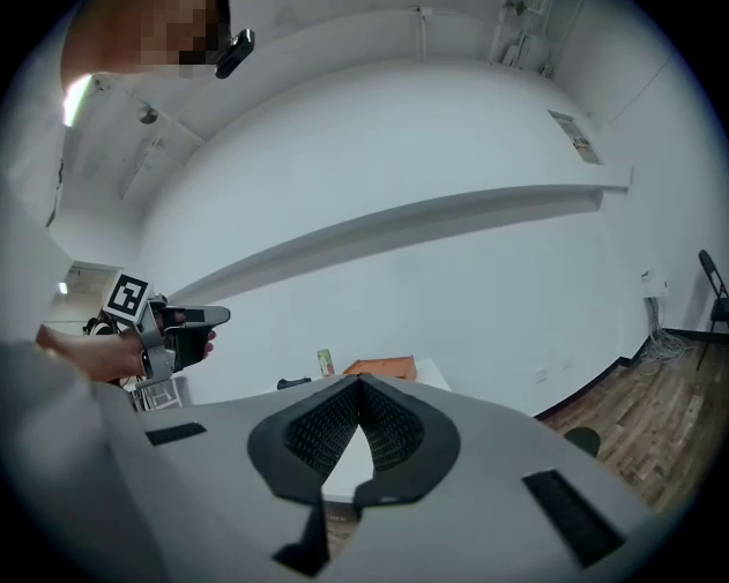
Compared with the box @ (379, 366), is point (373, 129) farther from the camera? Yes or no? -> yes
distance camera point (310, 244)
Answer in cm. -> 97.0
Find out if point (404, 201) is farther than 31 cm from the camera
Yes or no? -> yes
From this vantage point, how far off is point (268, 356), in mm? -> 1013
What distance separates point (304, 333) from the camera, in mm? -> 977
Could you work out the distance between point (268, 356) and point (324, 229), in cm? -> 86.4
